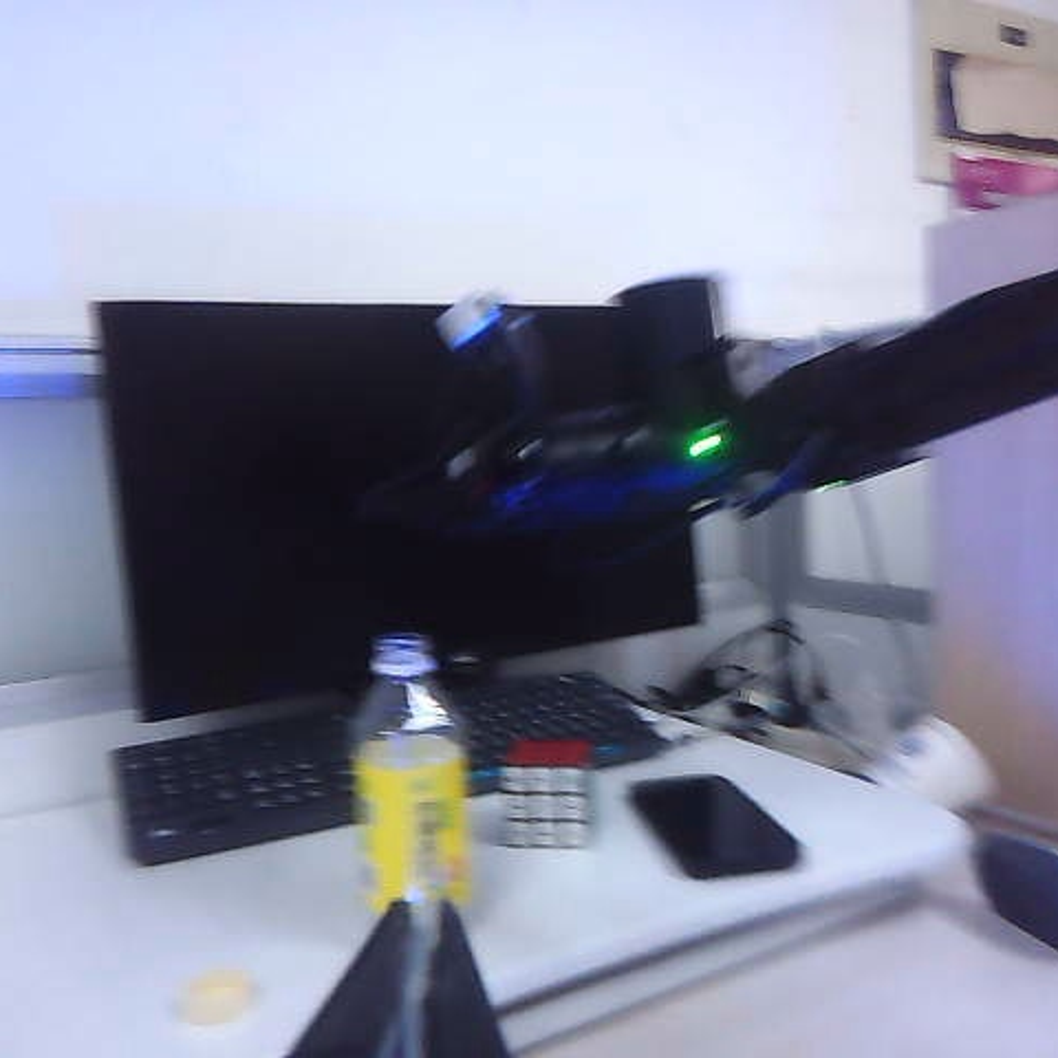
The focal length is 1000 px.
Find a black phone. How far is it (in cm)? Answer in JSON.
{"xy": [715, 832], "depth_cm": 68.5}
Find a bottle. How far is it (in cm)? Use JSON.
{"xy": [406, 732], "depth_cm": 55.8}
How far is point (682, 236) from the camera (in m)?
1.247
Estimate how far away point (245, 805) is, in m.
0.749
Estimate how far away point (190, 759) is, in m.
0.800
